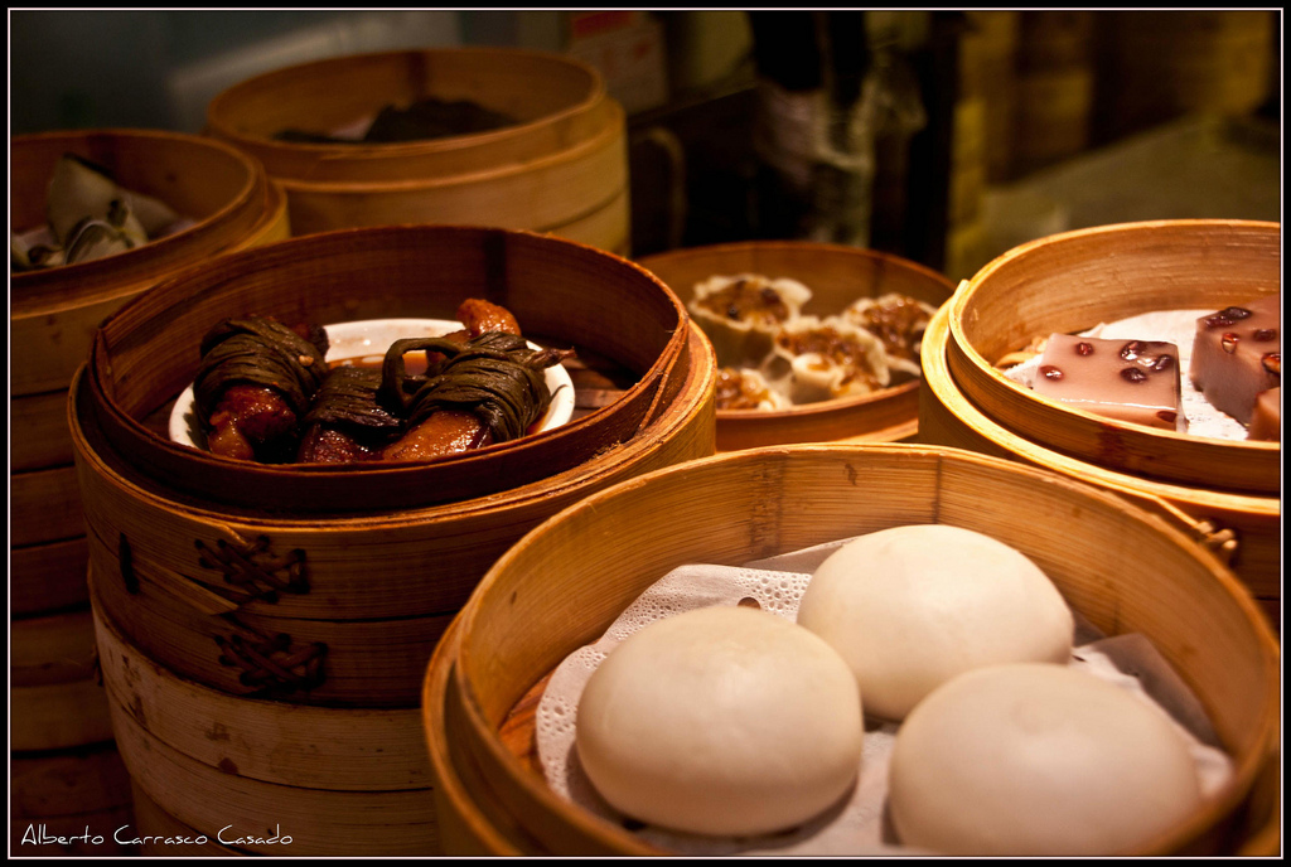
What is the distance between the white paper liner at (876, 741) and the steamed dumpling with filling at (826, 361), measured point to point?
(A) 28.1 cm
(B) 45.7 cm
(A) 28.1 cm
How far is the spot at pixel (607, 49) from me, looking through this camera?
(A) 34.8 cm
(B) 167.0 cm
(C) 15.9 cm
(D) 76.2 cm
(D) 76.2 cm
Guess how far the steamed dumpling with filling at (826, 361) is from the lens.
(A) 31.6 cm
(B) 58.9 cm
(B) 58.9 cm
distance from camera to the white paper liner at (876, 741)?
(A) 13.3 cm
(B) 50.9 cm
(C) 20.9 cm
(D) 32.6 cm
(D) 32.6 cm
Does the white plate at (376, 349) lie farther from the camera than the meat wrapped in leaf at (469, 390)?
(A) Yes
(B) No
(A) Yes
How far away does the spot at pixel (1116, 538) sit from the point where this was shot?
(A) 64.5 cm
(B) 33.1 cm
(B) 33.1 cm
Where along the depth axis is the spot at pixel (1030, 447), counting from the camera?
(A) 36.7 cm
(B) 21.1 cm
(A) 36.7 cm
